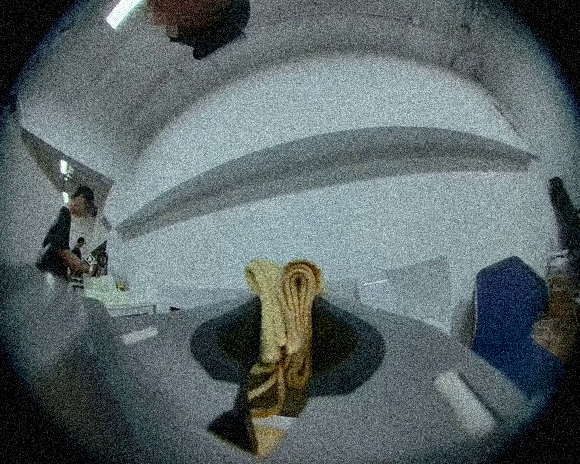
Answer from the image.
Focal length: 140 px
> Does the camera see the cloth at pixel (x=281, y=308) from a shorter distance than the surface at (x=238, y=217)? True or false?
True
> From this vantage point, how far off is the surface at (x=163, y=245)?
About 80.6 cm
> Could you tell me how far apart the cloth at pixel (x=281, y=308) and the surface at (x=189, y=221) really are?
About 94.5 cm
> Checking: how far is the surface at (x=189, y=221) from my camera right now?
About 77.1 cm
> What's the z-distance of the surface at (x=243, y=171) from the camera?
About 66.5 cm
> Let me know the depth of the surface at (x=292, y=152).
About 57.2 cm
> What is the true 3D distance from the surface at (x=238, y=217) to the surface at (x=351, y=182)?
About 57.4 cm
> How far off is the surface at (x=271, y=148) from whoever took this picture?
About 53.8 cm
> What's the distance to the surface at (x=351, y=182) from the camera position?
About 57.6 cm
